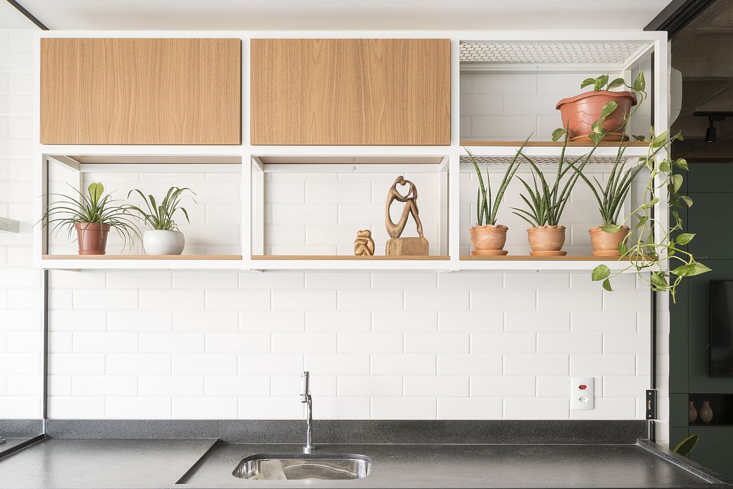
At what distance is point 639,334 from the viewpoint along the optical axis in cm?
218

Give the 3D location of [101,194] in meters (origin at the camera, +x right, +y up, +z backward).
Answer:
(-0.97, 0.18, -2.07)

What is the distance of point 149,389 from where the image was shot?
2.14 meters

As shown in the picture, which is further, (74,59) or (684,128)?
(684,128)

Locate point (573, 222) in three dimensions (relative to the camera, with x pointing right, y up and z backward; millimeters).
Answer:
(799, 85, -2208)

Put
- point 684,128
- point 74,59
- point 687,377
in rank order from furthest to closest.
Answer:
point 687,377, point 684,128, point 74,59

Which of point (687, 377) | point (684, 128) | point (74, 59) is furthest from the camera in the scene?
point (687, 377)

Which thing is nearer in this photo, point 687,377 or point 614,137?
point 614,137

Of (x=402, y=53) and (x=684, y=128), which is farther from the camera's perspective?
(x=684, y=128)

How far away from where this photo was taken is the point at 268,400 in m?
2.15

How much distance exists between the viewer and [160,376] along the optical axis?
2146mm

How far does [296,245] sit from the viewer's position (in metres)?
2.19

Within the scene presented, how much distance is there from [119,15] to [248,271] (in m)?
1.05

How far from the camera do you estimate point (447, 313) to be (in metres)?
2.18

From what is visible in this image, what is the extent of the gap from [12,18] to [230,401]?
5.17 ft

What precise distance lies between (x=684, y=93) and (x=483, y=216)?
109 centimetres

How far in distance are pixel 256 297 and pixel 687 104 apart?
6.56 ft

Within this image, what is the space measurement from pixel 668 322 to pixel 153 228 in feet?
6.53

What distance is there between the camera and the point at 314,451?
2.02 m

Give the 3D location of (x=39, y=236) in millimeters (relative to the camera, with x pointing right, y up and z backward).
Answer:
(-1106, 28, -1898)

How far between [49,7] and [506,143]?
1.69m

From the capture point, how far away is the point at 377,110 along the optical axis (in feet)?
6.28

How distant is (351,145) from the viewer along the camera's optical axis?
6.28 ft
